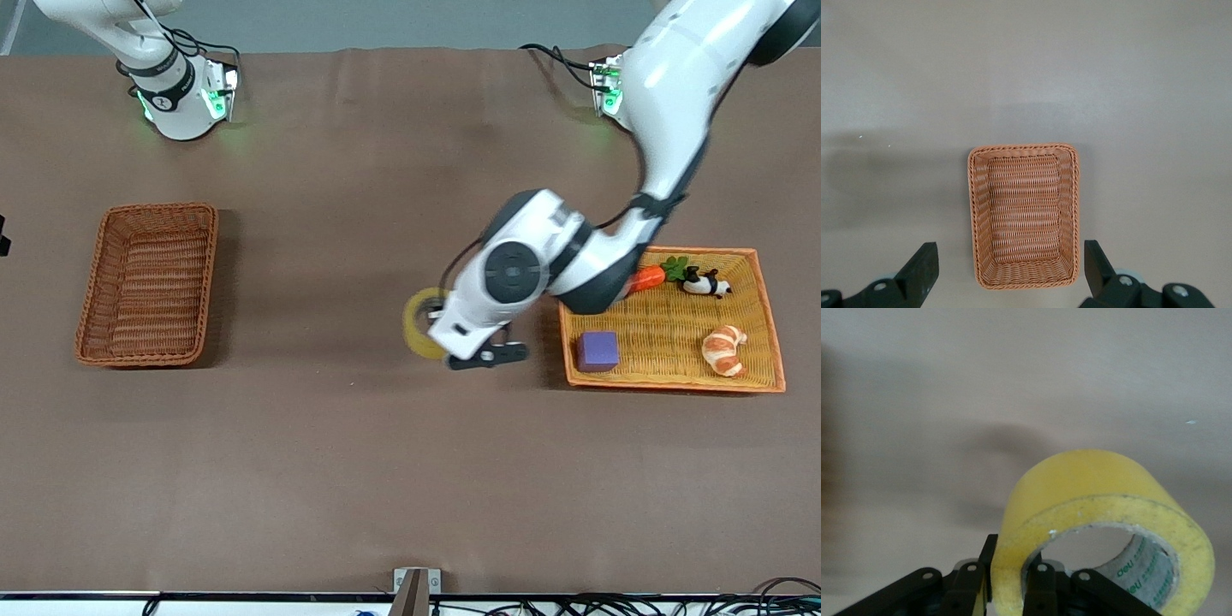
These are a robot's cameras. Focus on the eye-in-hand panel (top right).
Question: For the basket at column 981, row 212, is its width over 12 cm?
Answer: Yes.

Question: Say the depth of the basket at column 981, row 212.
Answer: 57.9 cm.

